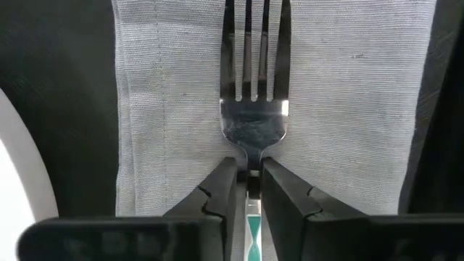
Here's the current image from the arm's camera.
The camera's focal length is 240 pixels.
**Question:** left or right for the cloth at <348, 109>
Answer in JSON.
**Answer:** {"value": "right"}

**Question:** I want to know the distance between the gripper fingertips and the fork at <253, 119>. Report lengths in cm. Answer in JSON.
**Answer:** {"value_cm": 2.5}

